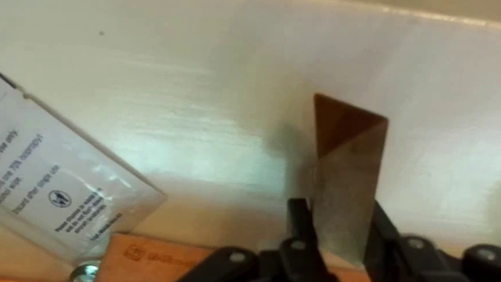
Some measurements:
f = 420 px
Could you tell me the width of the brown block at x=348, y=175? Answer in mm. 22
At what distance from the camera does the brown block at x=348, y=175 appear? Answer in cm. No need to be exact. 13
